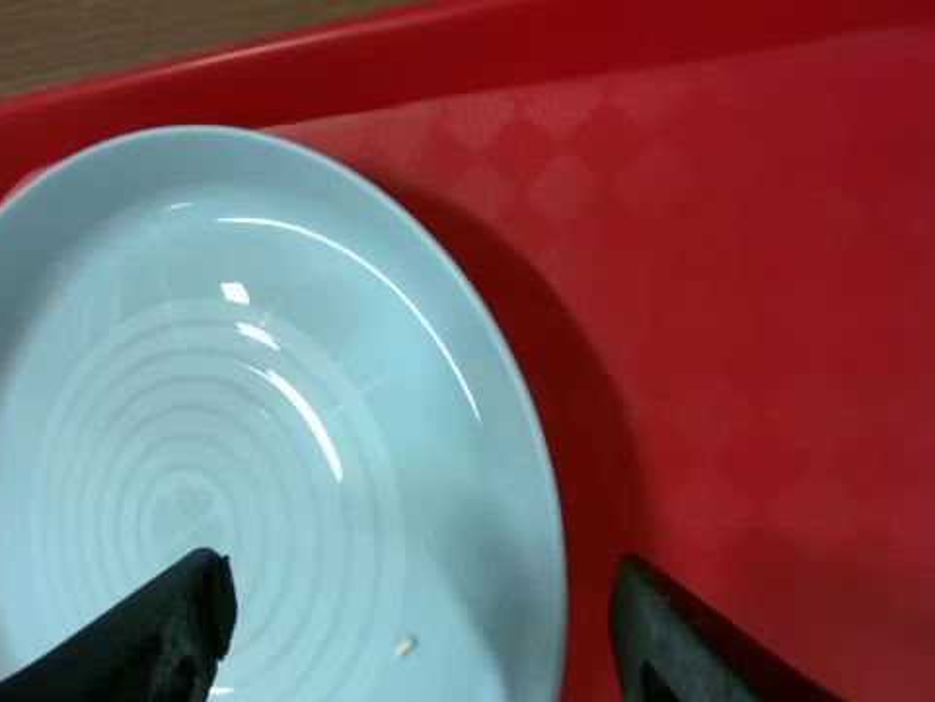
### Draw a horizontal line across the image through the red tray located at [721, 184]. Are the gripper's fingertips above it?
No.

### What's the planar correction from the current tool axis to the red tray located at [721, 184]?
The in-plane displacement from the gripper axis to the red tray located at [721, 184] amounts to 5.8 centimeters right and 5.0 centimeters up.

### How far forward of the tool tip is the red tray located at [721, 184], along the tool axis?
The axial distance from the jaws to the red tray located at [721, 184] is 5.0 centimeters.

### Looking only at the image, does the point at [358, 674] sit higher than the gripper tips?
No.

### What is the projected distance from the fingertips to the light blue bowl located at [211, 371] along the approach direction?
For the fingertips to be even with the light blue bowl located at [211, 371], the arm must advance 7.0 centimeters.

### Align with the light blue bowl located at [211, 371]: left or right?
Compared with the jaws, the light blue bowl located at [211, 371] is off to the left.

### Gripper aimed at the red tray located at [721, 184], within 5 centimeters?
No.

